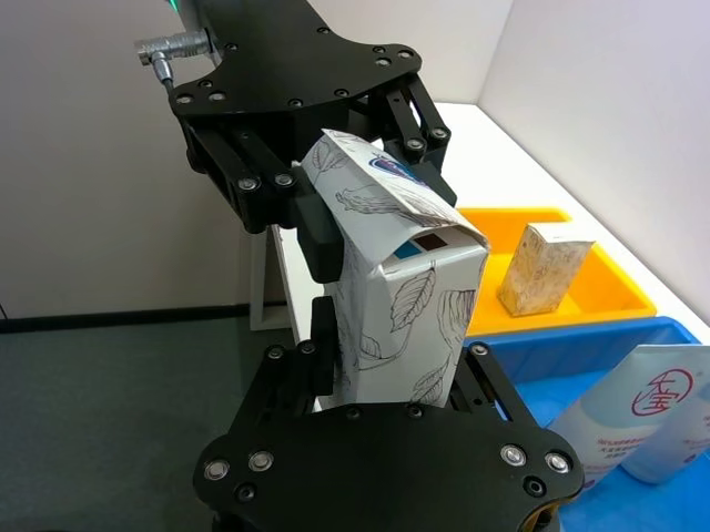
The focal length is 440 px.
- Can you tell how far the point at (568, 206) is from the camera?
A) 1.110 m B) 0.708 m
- B)
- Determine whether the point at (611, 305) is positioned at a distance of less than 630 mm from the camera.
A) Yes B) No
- A)
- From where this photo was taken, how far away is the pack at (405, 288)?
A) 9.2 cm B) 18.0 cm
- A)
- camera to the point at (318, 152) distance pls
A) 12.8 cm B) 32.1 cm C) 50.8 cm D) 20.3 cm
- A)
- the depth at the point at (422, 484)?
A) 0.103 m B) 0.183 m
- A)
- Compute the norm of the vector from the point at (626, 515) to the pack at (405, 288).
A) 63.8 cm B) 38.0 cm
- B)
